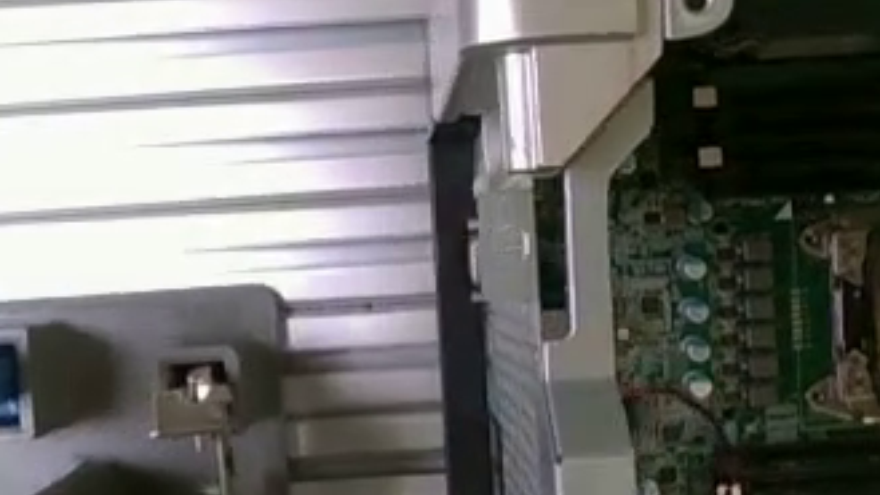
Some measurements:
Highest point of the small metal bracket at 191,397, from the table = 0.071m
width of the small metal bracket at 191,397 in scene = 0.025m
